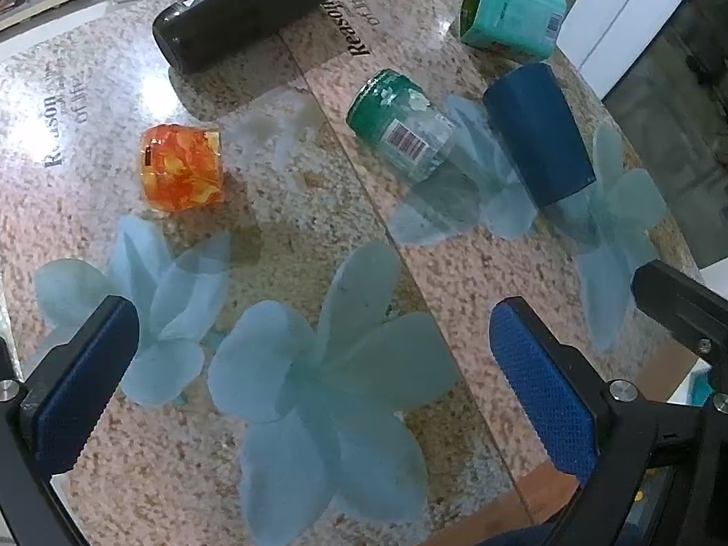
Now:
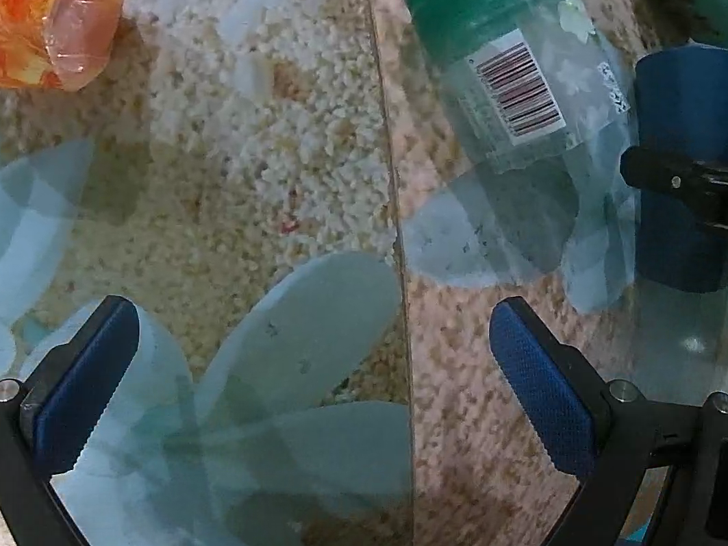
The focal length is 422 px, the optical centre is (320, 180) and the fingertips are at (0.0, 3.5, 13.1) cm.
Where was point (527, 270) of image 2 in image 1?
[462, 226]
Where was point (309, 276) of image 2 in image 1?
[352, 259]
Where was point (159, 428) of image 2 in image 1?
[302, 368]
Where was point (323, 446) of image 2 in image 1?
[393, 349]
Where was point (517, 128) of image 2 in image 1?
[412, 157]
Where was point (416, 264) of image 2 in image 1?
[400, 240]
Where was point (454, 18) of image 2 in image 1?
[371, 124]
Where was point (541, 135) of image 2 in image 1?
[423, 155]
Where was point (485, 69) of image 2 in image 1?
[390, 140]
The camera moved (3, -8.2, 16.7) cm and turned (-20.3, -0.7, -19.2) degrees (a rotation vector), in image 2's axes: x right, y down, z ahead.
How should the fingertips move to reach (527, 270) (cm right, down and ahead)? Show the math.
Match in image 1: (462, 226)
Lens distortion: noticeable, but triangulation still works here
With the camera's turn undone = (462, 226) rotated by (20.3, 0.7, 19.2) degrees = (470, 123)
Shift in y = 123 − 270 = -147 px
Pixels from centre = 123 − 180 = -57 px
Depth = (focal length × move down − pixels from centre × move ahead) / shift = (422 × (-8.2) − (-57) × 16.7) / (-147) = (-3460.4 − (-951.9)) / (-147) = -2508.5 / (-147) = 17.1 cm
Right of the camera ≈ 9.4 cm
Down from the camera ≈ 4.1 cm
Offset = (right, down, depth) − fingertips = (9.4, 4.1, 17.1) − (0.0, 3.5, 13.1) = (9.4, 0.6, 4.0) cm
Between the fingers? no
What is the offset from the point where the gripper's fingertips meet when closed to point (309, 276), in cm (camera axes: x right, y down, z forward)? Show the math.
Match in image 1: (352, 259)
Lens distortion: small
With the camera's turn undone = (352, 259) rotated by (20.3, 0.7, 19.2) degrees = (354, 118)
Shift in y = 118 − 276 = -158 px
Pixels from centre = 118 − 180 = -62 px
Depth = (focal length × move down − pixels from centre × move ahead) / shift = (422 × (-8.2) − (-62) × 16.7) / (-158) = (-3460.4 − (-1035.4)) / (-158) = -2425 / (-158) = 15.3 cm
Right of the camera = (x − centre x) × depth / focal length = (309 − 320) × 15.3 / 422 = -0.4 cm
Down from the camera = (y − centre y) × depth / focal length = (276 − 180) × 15.3 / 422 = 3.5 cm
Offset = (right, down, depth) − fingertips = (-0.4, 3.5, 15.3) − (0.0, 3.5, 13.1) = (-0.4, 0.0, 2.2) cm
Between the fingers? no
